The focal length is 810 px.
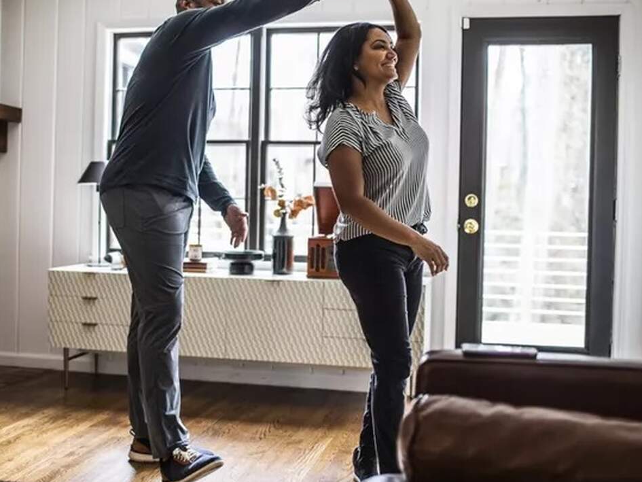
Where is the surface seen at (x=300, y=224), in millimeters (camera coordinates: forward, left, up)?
(4441, 112, 93)

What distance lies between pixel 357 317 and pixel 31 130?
2.29m

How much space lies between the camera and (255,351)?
3.97 metres

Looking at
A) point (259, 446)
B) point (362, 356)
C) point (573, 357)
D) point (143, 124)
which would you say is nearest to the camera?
point (573, 357)

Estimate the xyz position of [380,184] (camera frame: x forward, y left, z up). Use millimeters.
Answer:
(2371, -172, 164)

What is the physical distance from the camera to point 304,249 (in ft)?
14.5

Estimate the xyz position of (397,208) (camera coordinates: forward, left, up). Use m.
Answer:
(2.38, -0.22, 0.10)

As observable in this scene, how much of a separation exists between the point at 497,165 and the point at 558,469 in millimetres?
3071

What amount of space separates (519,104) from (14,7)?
116 inches

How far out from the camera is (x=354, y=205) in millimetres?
2232

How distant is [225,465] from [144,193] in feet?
3.52

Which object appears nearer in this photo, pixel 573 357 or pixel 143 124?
pixel 573 357

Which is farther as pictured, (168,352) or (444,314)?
(444,314)

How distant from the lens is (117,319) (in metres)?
4.11

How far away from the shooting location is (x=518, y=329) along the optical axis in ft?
13.9

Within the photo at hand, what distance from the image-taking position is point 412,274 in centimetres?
245

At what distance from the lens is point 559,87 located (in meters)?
4.20

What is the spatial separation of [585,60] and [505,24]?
1.46 ft

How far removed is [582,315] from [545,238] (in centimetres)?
44

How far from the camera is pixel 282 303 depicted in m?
3.92

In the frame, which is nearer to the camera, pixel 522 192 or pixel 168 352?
pixel 168 352

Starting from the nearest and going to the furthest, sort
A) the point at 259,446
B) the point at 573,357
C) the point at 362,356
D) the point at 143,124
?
the point at 573,357, the point at 143,124, the point at 259,446, the point at 362,356

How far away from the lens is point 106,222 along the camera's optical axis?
467 cm
